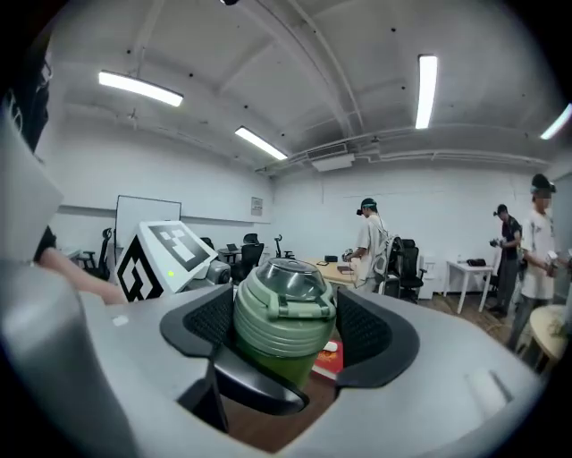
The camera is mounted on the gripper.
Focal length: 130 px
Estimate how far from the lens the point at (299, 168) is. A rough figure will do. 402 centimeters.
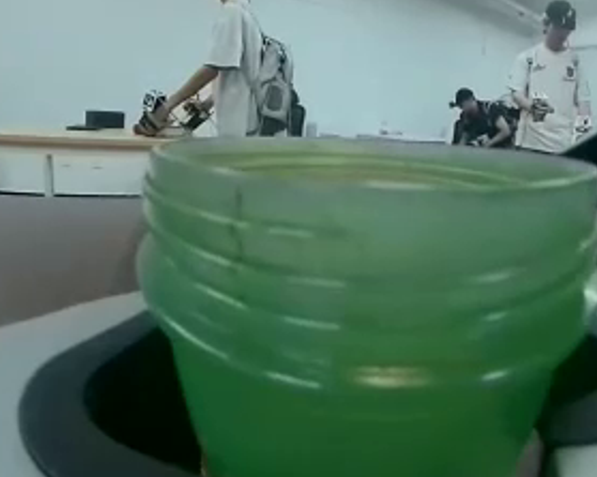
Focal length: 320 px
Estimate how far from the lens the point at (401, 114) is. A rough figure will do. 354 centimeters.
